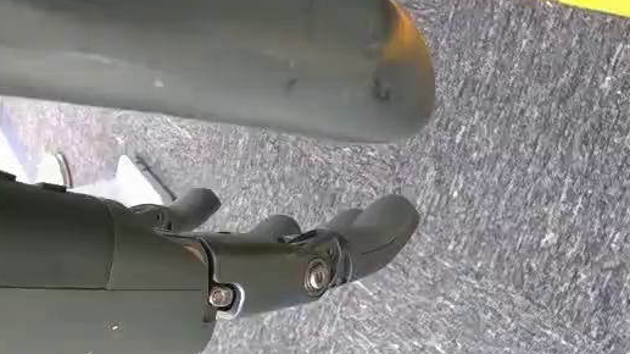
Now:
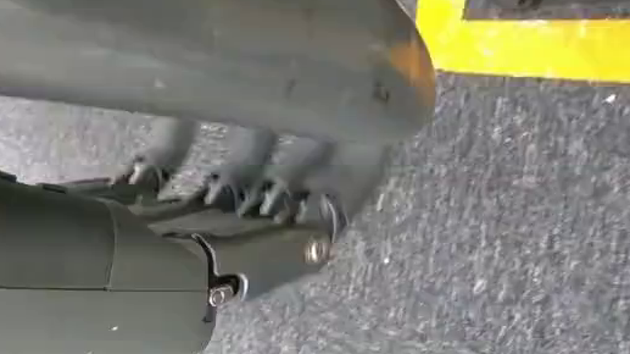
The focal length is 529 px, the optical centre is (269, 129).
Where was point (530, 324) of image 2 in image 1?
[595, 287]
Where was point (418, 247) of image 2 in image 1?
[492, 187]
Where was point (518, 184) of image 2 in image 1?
[619, 143]
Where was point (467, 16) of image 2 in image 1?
out of view
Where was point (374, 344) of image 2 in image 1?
[428, 271]
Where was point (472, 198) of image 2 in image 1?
[561, 148]
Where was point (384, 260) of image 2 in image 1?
[454, 192]
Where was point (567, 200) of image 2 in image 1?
out of view
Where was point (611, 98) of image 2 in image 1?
out of view
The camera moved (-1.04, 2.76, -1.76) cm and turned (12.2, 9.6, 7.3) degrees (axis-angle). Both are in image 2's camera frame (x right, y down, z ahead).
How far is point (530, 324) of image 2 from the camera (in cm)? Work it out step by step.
In image 1: (595, 287)
Lens distortion: small
Corrected for the turn = (595, 287) rotated by (-12.2, -9.6, -7.3) degrees = (527, 360)
Shift in y = 360 - 324 = 36 px
Pixels from centre = 360 - 129 = 231 px
Depth = (focal length · move down - pixels from centre · move ahead) / shift = (529 · 2.76 - 231 · (-1.76)) / 36 = (1460.04 - (-406.56)) / 36 = 1866.6 / 36 = 51.8 cm
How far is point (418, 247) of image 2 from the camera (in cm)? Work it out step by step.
In image 1: (492, 187)
Lens distortion: small
Corrected for the turn = (492, 187) rotated by (-12.2, -9.6, -7.3) degrees = (413, 275)
Shift in y = 275 - 247 = 28 px
Pixels from centre = 275 - 129 = 146 px
Depth = (focal length · move down - pixels from centre · move ahead) / shift = (529 · 2.76 - 146 · (-1.76)) / 28 = (1460.04 - (-256.96)) / 28 = 1717 / 28 = 61.3 cm
